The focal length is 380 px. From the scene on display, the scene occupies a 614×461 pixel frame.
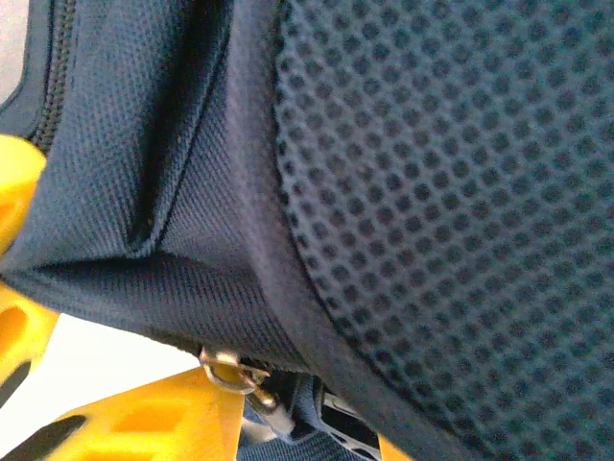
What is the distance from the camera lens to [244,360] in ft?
0.241

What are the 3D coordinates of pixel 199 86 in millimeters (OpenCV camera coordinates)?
(-22, -30, 78)

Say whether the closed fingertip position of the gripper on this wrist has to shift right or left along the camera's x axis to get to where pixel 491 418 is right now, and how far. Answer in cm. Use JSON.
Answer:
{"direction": "right", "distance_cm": 2.7}

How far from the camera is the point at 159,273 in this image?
0.256ft

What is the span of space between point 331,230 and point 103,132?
51 mm

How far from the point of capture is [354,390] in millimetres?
61

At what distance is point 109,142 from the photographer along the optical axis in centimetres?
7.6

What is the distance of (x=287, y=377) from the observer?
90 mm

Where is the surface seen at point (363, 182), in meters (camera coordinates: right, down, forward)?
(0.009, -0.008, 0.060)

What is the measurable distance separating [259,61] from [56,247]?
0.053m

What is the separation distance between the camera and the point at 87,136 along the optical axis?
7.6cm

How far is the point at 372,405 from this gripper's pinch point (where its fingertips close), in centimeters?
3.6

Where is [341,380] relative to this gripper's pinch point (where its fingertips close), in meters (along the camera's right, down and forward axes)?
(0.005, -0.011, -0.031)

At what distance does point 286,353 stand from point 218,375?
0.054 ft

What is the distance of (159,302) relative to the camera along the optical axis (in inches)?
2.98

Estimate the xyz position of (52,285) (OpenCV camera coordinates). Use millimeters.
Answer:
(-52, 11, 77)

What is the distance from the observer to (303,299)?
0.064m

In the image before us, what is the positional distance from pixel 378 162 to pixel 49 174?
64 mm

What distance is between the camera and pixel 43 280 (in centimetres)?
7.6
